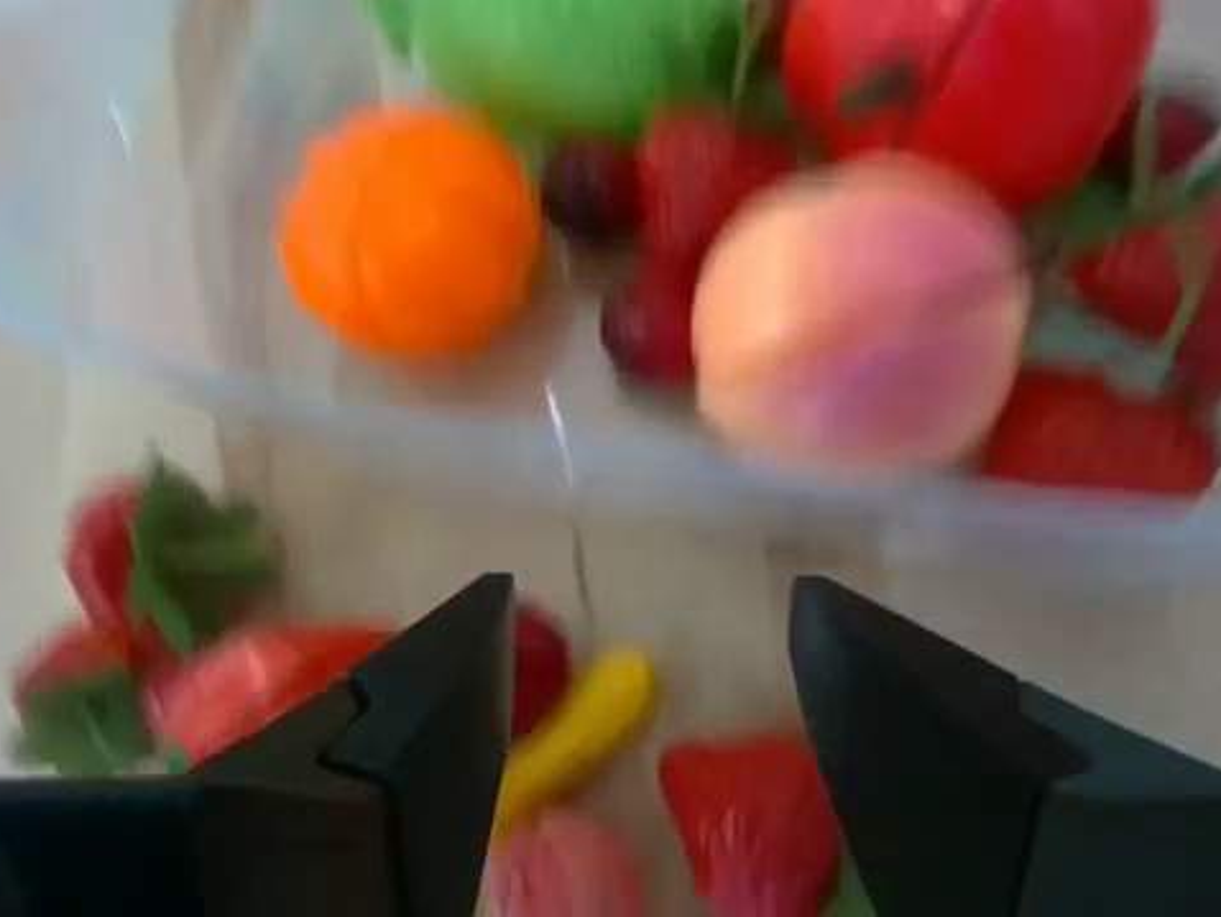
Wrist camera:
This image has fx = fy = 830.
Is the produce at (409, 226) wider than a width of 40 mm? Reply YES or NO.
YES
If the red strawberry at (1079, 435) stays put, which way does the produce at (409, 226) go to reach it, right or left?
right
On screen, relative to the red strawberry at (1079, 435), is the produce at (409, 226) up or down?
up
